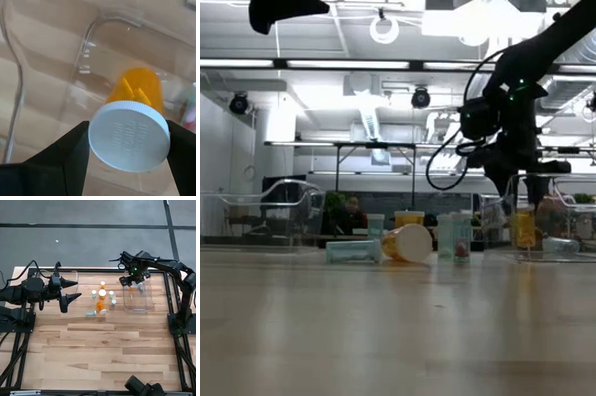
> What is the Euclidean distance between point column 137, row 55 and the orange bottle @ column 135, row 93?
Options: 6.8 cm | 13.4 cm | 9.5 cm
6.8 cm
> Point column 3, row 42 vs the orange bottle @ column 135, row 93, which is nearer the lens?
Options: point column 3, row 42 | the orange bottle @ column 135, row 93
the orange bottle @ column 135, row 93
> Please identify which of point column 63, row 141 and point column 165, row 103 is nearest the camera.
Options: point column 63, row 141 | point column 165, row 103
point column 63, row 141
